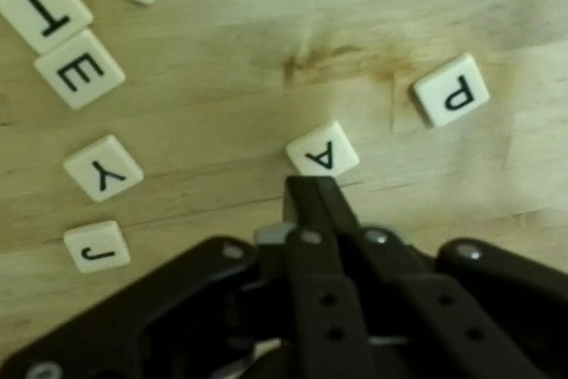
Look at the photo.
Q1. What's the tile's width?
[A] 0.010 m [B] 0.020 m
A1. [B] 0.020 m

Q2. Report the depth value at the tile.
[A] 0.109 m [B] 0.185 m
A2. [B] 0.185 m

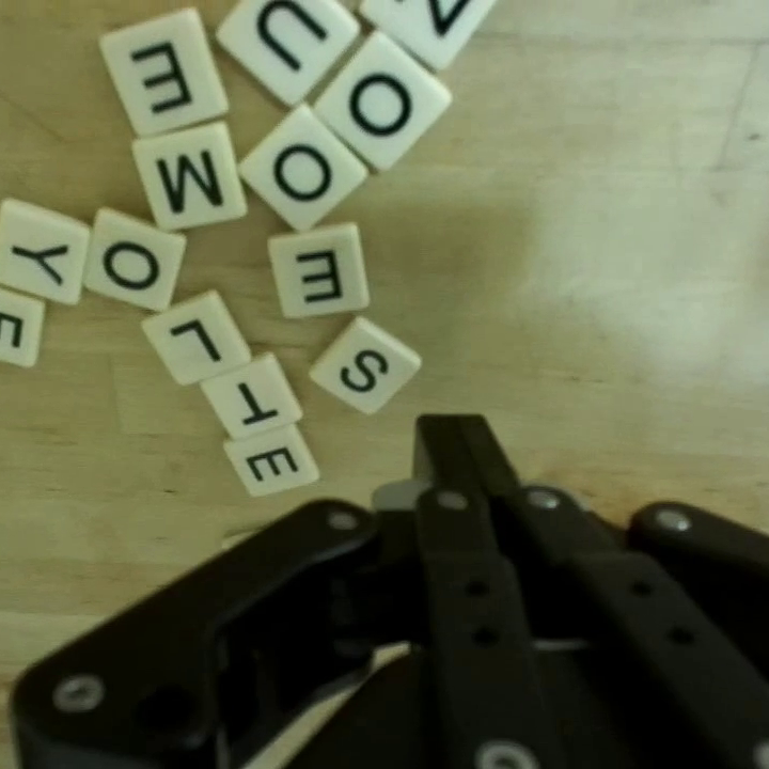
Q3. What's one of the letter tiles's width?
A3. 0.019 m

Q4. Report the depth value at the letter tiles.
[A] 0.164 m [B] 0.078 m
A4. [A] 0.164 m

